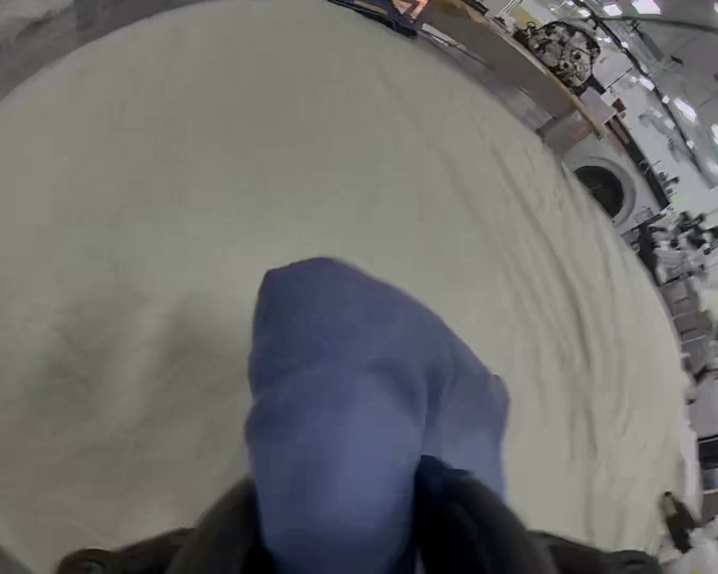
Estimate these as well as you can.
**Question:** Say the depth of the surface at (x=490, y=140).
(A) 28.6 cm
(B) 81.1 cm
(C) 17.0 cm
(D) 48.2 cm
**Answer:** (D)

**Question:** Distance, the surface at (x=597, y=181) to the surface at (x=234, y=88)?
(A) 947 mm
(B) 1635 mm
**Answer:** (B)

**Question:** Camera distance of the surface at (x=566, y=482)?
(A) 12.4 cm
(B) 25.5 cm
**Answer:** (B)

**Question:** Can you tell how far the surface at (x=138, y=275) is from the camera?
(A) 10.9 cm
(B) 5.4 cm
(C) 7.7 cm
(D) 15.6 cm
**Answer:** (D)

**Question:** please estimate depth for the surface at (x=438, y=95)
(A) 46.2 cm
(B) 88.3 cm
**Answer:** (A)

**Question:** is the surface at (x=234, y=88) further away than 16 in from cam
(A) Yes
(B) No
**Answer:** (B)

